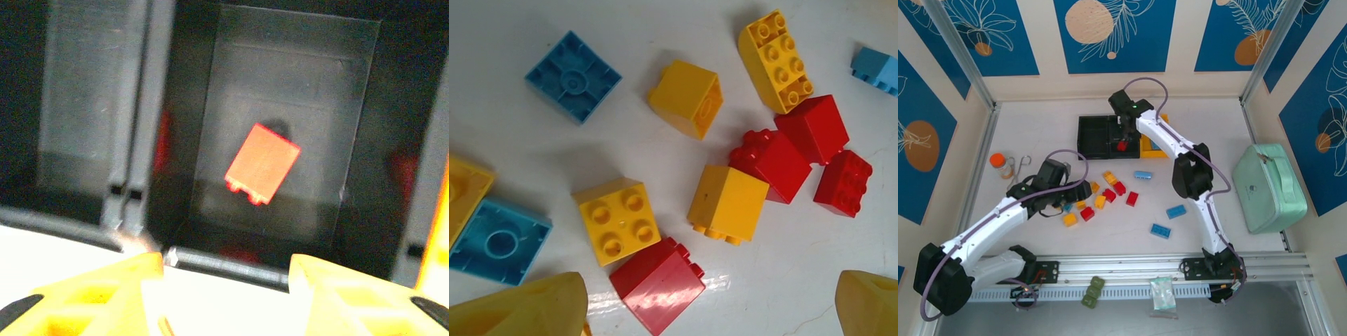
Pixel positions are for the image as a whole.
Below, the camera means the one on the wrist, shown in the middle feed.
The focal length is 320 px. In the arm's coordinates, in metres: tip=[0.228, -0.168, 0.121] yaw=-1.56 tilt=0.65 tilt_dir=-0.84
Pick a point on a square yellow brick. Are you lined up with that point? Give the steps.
Square yellow brick: pixel (615, 219)
Going straight down, the gripper lands at: (642, 240)
Gap right in the image ≈ -0.012 m
Gap up in the image ≈ 0.011 m
Image right, in the arm's axes = (cos(yaw), sin(yaw)) = (cos(-1.56), sin(-1.56)) = (0.011, -1.000)
Image up, in the arm's axes = (-sin(yaw), cos(yaw)) = (1.000, 0.011)
Move = gap right × image right + gap up × image up = -0.012 × (0.011, -1.000) + 0.011 × (1.000, 0.011) = (0.011, 0.012) m
Goal = tip + move = (0.228, -0.168) + (0.011, 0.012) = (0.239, -0.156) m
Distance to move = √(0.011² + 0.012²) = 0.016 m
Lined up (within 0.02 m)? 0.016 < 0.02, so yes
